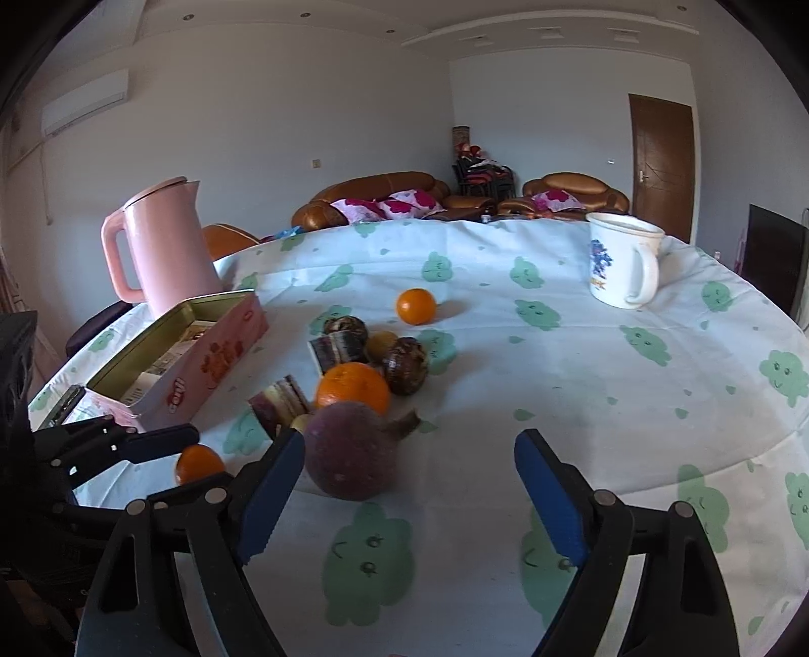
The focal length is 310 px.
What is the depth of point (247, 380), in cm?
25.4
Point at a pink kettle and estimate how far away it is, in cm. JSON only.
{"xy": [175, 270], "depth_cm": 36.3}
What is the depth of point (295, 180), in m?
2.469
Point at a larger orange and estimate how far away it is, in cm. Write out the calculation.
Pixel: (349, 382)
Edges: (319, 382), (389, 391)
Apparent size = √((389 − 319)² + (391 − 382)²) = 71 px
Physical size ≈ 4.5 cm
Distance from the camera = focal length × physical size / apparent size = 310 × 4.5 / 71 = 19.6 cm
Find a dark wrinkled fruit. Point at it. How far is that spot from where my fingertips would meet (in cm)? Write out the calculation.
Where the fingertips would meet: at (410, 433), depth ≈ 12.9 cm
Dark wrinkled fruit: at (405, 359), depth ≈ 20.4 cm
Ahead = object depth − fingertip depth = 20.4 − 12.9 = 7.5 cm
Right of the fingertips ≈ -0.3 cm
Down from the fingertips ≈ -2.9 cm
Straight-line distance = √(ahead² + right² + down²) = √(7.5² + (-0.3)² + (-2.9)²) = 8.0 cm
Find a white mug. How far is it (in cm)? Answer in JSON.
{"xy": [625, 245], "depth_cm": 25.4}
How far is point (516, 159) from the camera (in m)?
3.556
